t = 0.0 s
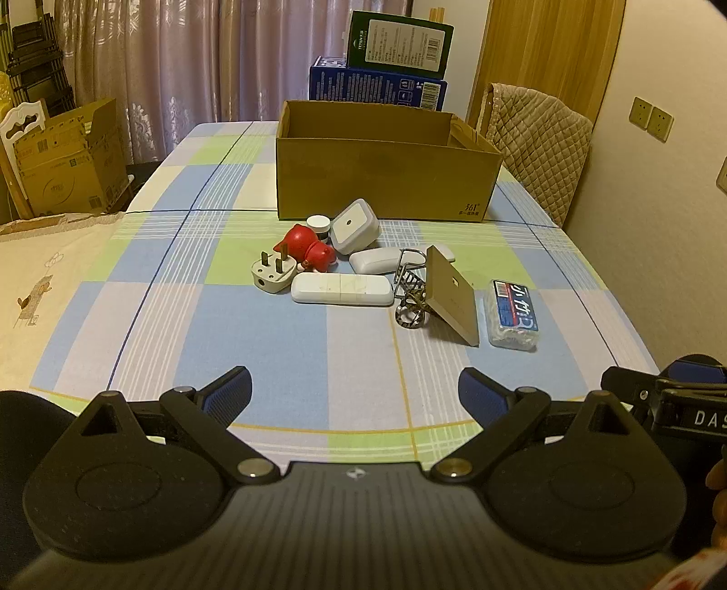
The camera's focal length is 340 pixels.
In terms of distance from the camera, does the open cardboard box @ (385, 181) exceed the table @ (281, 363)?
Yes
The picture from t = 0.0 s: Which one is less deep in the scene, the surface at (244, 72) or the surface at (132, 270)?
The surface at (132, 270)
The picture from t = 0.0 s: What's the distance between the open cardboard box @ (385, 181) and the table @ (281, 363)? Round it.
~29 cm
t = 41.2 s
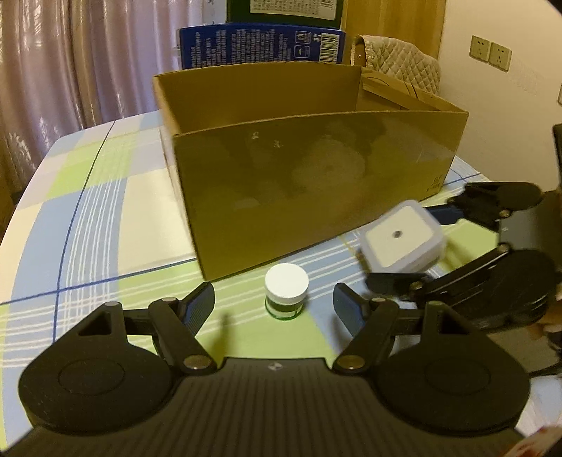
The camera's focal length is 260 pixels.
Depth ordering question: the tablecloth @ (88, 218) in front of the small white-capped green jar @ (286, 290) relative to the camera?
No
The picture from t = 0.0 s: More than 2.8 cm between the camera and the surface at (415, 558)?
Yes
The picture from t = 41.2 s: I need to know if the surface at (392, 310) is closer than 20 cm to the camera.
Yes
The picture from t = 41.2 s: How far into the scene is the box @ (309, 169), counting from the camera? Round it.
~18 cm
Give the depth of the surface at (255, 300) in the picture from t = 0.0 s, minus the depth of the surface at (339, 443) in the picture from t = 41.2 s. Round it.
33 cm
